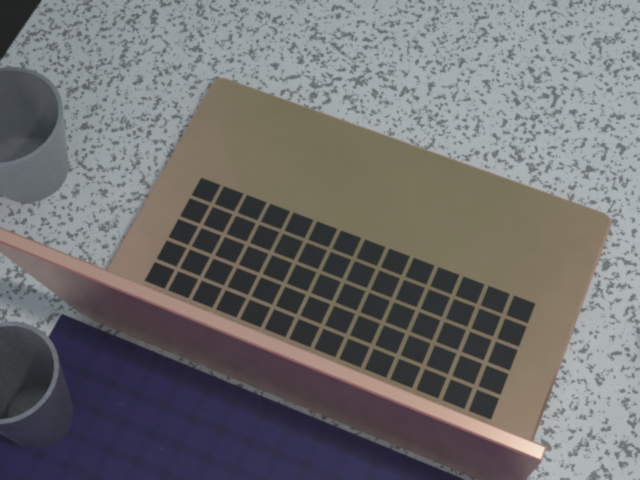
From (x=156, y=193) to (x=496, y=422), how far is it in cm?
30.0

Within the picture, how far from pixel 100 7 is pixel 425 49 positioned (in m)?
0.271

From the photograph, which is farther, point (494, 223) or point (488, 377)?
point (494, 223)

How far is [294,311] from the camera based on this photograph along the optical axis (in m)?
0.803

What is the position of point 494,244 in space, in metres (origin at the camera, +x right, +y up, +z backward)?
(0.126, -0.003, -0.824)

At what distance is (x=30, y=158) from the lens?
793 millimetres

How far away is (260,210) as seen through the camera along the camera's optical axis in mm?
840

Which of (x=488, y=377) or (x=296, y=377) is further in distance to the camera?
(x=488, y=377)

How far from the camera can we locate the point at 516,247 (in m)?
0.823

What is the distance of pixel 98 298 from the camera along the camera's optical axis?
2.216ft

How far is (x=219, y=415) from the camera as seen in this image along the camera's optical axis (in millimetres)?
784

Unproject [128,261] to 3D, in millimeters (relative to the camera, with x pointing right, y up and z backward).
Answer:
(-139, -16, -825)

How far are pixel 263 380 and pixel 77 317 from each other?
0.169 m

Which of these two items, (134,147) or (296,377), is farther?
(134,147)

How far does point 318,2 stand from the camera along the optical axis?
941mm

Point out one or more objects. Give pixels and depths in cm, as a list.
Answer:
- cup [29,385]: 79.0 cm

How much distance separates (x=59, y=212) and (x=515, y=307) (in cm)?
34.6

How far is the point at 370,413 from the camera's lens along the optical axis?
65.9 cm
